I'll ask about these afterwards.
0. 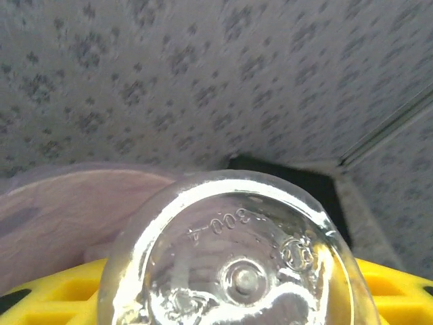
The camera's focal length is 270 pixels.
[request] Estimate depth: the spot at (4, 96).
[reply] It's roughly 32.5 cm from the lens.
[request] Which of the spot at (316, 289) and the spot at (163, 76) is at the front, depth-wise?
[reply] The spot at (316, 289) is nearer the lens.
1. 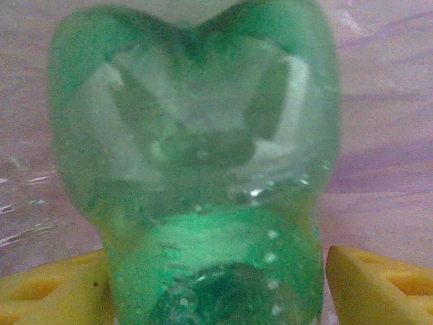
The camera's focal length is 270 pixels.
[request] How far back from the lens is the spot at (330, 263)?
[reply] It's about 9.1 cm away.
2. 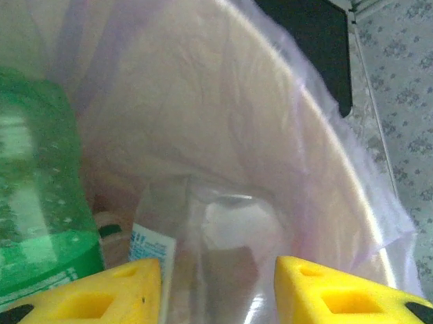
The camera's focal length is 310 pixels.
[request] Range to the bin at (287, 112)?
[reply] Looks like 10.0 cm.
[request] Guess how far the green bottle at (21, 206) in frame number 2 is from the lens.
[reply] Somewhere near 9.9 cm.
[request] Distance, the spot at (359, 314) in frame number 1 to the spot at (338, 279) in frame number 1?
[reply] Looks like 1.3 cm.
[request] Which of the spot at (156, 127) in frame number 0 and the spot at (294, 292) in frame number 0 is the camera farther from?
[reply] the spot at (156, 127) in frame number 0
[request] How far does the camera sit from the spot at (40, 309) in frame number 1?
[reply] The camera is 5.6 cm from the spot at (40, 309) in frame number 1.
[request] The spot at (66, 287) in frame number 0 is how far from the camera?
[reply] It's 6.8 cm away.
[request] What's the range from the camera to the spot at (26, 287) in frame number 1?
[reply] Around 6.9 cm.
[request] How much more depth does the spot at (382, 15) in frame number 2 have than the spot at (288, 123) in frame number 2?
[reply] Looks like 61.5 cm.
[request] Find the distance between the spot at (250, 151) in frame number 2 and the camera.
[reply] About 12.0 cm.
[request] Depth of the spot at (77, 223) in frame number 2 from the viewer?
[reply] Roughly 11.0 cm.
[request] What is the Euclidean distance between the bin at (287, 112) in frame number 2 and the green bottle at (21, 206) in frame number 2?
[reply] Looks like 9.2 cm.
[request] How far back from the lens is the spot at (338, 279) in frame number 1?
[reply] Around 8.4 cm.
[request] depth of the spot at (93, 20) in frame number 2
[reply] The spot at (93, 20) in frame number 2 sits about 10.4 cm away.
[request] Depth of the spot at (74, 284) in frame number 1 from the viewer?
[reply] The camera is 6.6 cm from the spot at (74, 284) in frame number 1.
